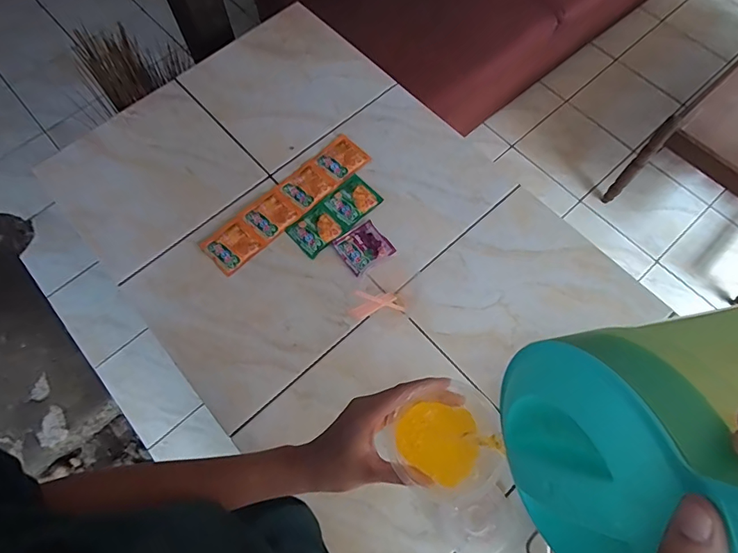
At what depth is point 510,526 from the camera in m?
0.561

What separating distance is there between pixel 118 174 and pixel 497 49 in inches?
40.98

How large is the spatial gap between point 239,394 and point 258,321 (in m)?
0.108

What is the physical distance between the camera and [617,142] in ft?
5.148

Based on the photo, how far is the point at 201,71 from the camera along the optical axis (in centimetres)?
83.0

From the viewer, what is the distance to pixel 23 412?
1.351 metres

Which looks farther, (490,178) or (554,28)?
(554,28)

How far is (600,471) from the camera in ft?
0.573

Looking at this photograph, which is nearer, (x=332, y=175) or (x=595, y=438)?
(x=595, y=438)

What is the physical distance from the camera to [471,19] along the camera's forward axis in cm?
126.1

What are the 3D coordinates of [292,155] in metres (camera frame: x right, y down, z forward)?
(-0.132, -0.209, 0.785)

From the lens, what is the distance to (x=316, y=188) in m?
0.753

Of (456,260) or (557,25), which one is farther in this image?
(557,25)

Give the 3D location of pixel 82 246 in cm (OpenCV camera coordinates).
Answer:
(-86.1, -8.9, 136.8)

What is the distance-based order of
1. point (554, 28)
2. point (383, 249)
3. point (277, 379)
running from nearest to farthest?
1. point (277, 379)
2. point (383, 249)
3. point (554, 28)

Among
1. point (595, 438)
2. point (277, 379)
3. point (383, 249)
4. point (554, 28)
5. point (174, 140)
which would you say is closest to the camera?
point (595, 438)

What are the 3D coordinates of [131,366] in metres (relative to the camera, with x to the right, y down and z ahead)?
(-0.677, 0.257, 1.299)

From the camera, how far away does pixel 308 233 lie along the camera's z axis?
72.2cm

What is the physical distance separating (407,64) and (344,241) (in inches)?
28.95

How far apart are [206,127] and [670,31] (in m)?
1.825

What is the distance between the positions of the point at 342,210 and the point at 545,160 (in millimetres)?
1065

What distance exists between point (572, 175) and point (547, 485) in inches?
59.76

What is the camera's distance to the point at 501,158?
1545mm
